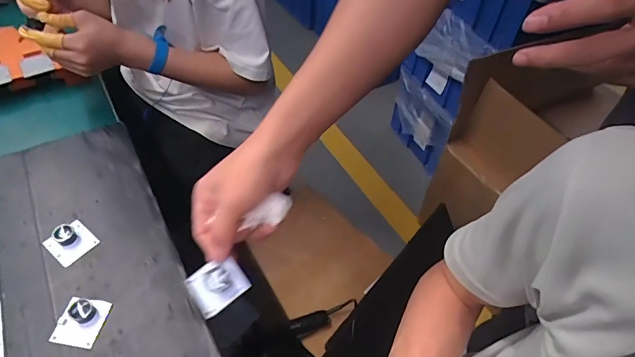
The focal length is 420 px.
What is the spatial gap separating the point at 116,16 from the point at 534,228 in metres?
0.778

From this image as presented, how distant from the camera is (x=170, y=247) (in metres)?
0.500

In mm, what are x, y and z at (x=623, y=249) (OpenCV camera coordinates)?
(163, 38, 225)

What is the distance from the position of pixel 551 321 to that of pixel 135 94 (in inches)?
32.61

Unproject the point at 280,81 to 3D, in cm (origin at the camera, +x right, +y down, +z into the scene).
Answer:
(-16.8, -43.4, 189.3)

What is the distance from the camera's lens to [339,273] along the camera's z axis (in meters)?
1.095

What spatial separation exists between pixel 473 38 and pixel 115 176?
0.993 m

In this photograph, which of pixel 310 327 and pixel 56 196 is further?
pixel 310 327

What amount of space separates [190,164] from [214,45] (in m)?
0.270

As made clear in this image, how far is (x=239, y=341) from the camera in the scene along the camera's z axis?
94.6 cm

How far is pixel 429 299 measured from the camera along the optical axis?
1.433ft

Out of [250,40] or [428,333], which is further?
[250,40]

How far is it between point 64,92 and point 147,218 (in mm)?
309

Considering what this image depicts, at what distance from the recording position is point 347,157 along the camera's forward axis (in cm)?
153.3

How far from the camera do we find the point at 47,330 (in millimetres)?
428

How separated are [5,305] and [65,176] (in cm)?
18.0

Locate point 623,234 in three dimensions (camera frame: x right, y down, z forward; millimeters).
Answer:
(163, 30, 225)

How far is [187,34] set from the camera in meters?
0.700

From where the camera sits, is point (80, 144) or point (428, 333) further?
point (80, 144)

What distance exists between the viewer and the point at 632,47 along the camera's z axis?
0.278 meters

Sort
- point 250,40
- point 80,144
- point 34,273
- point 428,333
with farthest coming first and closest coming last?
point 250,40
point 80,144
point 34,273
point 428,333

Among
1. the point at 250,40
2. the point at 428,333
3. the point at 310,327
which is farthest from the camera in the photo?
the point at 310,327

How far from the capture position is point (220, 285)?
15.85 inches
